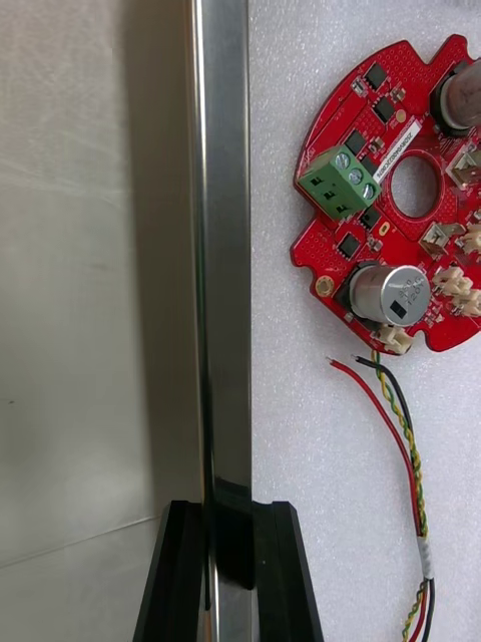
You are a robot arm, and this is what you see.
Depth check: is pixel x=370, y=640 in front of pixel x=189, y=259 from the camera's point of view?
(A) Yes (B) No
(B) No
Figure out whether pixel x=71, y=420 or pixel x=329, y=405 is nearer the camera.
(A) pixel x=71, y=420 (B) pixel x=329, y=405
(A) pixel x=71, y=420
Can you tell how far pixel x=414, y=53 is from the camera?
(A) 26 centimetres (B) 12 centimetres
(B) 12 centimetres
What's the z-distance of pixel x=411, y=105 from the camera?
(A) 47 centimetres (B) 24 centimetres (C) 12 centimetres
(C) 12 centimetres
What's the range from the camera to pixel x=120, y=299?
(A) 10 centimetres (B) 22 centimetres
(A) 10 centimetres
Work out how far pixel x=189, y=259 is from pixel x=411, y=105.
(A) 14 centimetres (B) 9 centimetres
(B) 9 centimetres
